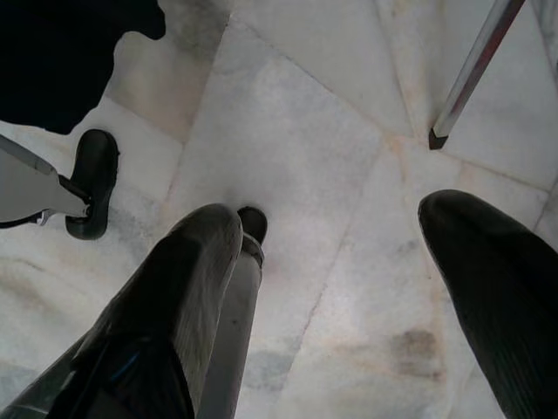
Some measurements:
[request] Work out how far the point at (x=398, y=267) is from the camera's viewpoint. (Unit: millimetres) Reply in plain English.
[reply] The depth of the point at (x=398, y=267) is 646 mm.
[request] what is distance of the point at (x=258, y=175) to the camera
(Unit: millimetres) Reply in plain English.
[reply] The point at (x=258, y=175) lies at roughly 625 mm from the camera.
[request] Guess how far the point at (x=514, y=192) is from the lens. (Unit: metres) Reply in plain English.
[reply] From where the picture was taken, the point at (x=514, y=192) is about 0.633 m away.
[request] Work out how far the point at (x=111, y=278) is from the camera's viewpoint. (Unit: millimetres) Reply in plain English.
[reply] From the lens, the point at (x=111, y=278) is about 654 mm away.
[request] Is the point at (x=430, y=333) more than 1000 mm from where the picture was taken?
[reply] No
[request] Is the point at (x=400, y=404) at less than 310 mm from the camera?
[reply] No
